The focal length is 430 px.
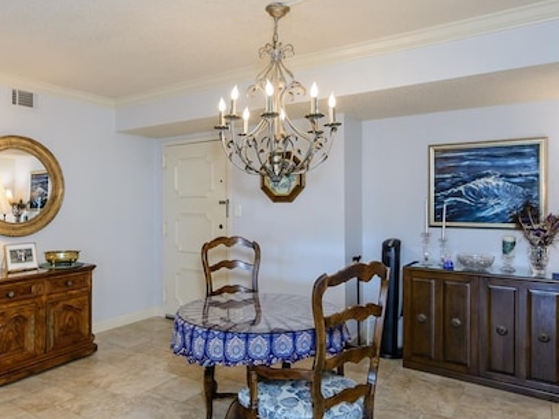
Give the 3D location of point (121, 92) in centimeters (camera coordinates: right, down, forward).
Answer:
(-156, -115, 404)

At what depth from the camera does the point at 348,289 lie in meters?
3.86

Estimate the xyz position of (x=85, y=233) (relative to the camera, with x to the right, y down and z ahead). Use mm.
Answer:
(-1974, 244, 4150)

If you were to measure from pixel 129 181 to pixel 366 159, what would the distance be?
256 cm

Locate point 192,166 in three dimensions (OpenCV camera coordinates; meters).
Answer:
(-1.00, -0.49, 4.76)

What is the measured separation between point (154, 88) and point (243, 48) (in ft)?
4.32

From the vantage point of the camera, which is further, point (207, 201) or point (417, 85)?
point (207, 201)

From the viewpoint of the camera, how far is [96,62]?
3.15m

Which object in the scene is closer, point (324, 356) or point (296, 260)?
point (324, 356)

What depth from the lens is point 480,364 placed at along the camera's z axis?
3331 mm

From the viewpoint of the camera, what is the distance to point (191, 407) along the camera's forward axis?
2777 mm

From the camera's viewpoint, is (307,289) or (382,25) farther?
(307,289)

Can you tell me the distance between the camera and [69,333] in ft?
11.3

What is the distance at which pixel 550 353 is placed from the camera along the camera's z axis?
3134mm

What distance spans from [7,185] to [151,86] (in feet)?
5.04

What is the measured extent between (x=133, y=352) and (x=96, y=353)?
1.06 ft

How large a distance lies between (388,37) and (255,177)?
5.80 feet

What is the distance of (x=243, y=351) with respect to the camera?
1933mm

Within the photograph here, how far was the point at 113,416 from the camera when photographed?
2.60 metres

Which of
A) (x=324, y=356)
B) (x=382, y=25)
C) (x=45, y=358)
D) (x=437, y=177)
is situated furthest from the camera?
(x=437, y=177)

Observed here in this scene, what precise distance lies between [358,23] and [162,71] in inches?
64.7

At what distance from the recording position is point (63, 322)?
133 inches

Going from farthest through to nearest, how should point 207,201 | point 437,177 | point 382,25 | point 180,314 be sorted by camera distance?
point 207,201
point 437,177
point 382,25
point 180,314
